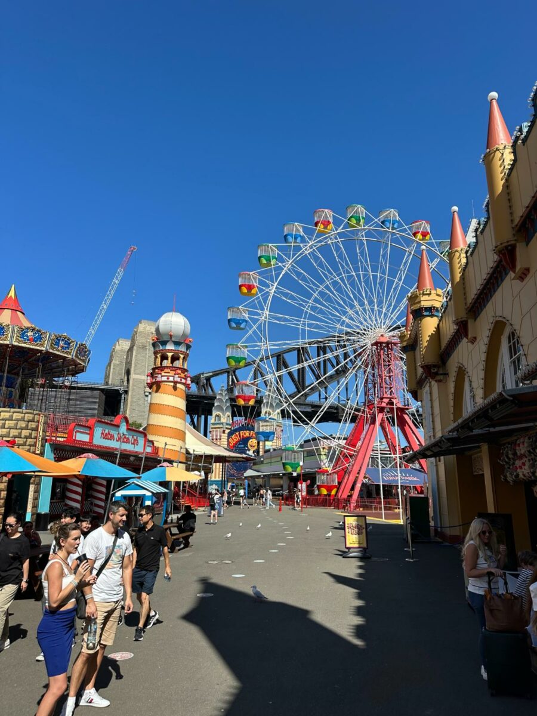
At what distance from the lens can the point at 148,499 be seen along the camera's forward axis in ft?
76.0

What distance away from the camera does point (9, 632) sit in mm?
6922

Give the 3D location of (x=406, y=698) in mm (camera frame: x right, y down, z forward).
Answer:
(1287, 3178, 4809)

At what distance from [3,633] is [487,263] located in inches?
422

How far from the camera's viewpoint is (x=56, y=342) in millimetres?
25766

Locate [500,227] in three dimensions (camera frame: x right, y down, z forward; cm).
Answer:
(413, -233, 919)

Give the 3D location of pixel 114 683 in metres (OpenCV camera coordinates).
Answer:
(-1.55, 3.28, 5.20)

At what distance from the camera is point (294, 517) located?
30438 millimetres

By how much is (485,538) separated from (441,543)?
12.4 m

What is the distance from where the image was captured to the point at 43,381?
2978 cm

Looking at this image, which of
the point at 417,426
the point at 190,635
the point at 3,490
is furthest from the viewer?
the point at 417,426

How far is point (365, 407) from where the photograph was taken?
32875 millimetres

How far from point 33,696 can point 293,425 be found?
23107mm

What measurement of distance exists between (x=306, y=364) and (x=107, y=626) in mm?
26754

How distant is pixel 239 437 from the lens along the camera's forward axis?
52188 millimetres

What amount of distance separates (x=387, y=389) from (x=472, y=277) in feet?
67.2

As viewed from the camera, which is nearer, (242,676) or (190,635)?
(242,676)

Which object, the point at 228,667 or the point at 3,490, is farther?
the point at 3,490

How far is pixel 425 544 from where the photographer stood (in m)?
16.7

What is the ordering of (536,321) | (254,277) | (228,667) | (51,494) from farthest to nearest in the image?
(254,277) → (51,494) → (536,321) → (228,667)

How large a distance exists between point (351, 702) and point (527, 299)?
7.14 m

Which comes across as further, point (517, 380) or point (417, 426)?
point (417, 426)

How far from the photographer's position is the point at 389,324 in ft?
102
